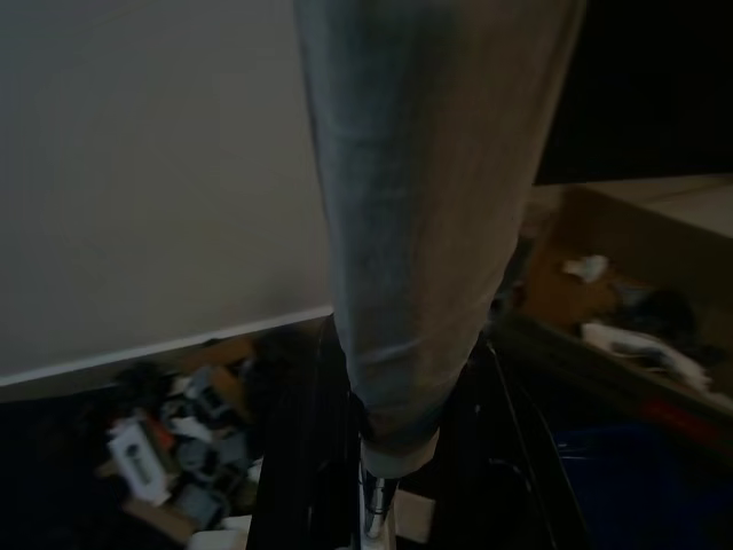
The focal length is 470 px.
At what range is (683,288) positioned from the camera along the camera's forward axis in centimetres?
94.6

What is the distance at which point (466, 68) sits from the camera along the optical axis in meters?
0.061

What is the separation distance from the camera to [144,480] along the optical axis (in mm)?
881

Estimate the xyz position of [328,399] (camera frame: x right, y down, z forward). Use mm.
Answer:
(-6, 18, 67)

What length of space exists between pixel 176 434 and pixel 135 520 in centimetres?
16.5

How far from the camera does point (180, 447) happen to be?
3.104ft

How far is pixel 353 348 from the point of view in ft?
0.218

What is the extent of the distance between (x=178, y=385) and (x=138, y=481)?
198mm

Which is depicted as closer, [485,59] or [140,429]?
[485,59]

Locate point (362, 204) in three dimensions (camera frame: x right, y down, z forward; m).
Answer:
(-0.001, -0.011, 0.077)

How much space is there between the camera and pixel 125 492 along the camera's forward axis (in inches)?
34.86

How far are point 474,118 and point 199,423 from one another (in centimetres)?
100.3

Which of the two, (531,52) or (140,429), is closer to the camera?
(531,52)

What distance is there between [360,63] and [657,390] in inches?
36.35

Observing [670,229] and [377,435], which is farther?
[670,229]

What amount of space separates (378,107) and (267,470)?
0.173 feet

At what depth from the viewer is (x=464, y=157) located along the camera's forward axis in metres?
0.071

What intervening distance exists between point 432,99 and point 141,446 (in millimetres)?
1038

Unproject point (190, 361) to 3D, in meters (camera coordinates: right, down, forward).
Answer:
(-0.379, 0.185, 0.978)

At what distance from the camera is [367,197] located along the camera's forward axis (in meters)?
0.076

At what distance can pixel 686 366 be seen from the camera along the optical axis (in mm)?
844
